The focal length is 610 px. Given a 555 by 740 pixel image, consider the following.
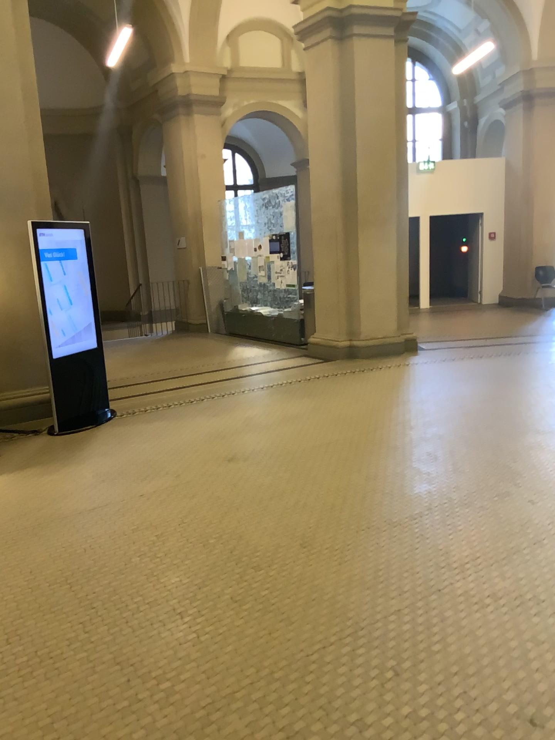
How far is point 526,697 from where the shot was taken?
79.5 inches

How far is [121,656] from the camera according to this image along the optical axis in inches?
91.3

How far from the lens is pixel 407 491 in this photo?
12.2ft

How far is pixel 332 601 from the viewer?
2.60m

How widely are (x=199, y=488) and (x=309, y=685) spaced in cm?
192

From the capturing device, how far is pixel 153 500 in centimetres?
377

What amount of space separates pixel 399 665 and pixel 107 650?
3.63 ft

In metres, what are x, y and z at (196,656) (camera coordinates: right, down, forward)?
(-0.30, 1.11, 2.30)

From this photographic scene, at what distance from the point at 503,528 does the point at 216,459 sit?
6.70 feet

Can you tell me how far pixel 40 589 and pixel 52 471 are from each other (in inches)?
64.9

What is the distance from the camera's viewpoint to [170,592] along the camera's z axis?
274 cm

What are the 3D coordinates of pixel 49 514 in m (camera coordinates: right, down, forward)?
(-1.35, 0.91, 3.64)

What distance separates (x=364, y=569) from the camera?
284 cm

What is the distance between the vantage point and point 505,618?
7.97ft

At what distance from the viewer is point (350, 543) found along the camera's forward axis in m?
3.10

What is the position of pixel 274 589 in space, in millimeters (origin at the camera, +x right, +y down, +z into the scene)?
(-7, 1013, 2717)
